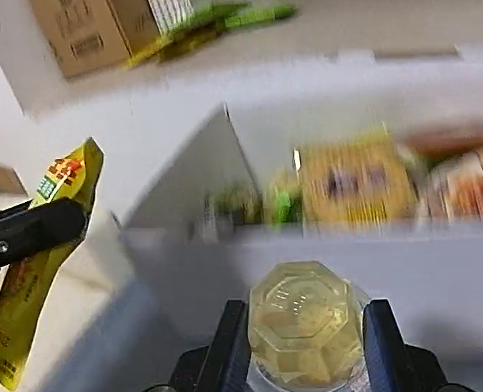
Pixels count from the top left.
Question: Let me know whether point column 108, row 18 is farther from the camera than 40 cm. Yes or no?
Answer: Yes

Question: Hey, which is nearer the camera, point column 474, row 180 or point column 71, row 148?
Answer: Point column 474, row 180

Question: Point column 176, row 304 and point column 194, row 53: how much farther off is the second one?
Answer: Approximately 34 cm

